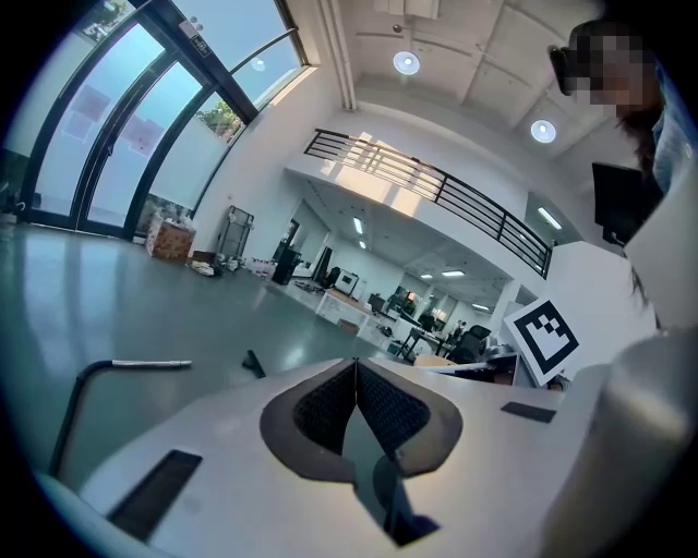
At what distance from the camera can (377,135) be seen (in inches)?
113.33

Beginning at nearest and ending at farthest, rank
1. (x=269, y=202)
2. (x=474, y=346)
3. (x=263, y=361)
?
(x=263, y=361) < (x=474, y=346) < (x=269, y=202)

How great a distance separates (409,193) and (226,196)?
3.13 metres

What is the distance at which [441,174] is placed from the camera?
106.19 inches

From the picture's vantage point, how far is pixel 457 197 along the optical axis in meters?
2.64

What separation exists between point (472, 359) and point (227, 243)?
166.16 inches

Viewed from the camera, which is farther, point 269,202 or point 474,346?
point 269,202

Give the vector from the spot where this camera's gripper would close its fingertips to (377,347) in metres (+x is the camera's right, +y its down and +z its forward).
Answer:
(0.437, 1.157, 2.645)

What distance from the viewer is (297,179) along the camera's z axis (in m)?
3.53

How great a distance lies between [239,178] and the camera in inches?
87.35

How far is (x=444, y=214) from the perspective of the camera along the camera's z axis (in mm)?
2506

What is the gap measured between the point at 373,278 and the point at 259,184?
5.67 m

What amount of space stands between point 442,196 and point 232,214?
379.3cm

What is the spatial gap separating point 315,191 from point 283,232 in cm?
150.7

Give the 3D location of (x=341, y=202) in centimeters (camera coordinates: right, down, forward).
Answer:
(-29.0, -208.8, 424.9)

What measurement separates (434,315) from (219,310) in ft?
24.95

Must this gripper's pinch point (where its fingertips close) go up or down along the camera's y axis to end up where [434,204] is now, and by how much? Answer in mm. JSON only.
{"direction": "up", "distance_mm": 1337}

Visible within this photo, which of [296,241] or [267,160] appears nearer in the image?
[267,160]

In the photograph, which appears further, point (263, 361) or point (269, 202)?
point (269, 202)

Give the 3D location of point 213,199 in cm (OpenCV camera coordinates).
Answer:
(-222.5, -125.8, 201.9)

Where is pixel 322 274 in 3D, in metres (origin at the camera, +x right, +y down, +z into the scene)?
(-1.309, -0.191, 7.041)

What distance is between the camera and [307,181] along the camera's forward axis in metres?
3.77

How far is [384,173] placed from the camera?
288.6cm

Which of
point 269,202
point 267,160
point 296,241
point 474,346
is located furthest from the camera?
point 296,241

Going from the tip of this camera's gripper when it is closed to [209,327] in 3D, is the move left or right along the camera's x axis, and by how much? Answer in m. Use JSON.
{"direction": "left", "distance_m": 1.225}

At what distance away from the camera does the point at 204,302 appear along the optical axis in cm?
136.3

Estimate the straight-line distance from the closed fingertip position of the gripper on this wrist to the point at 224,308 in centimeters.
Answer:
196.9
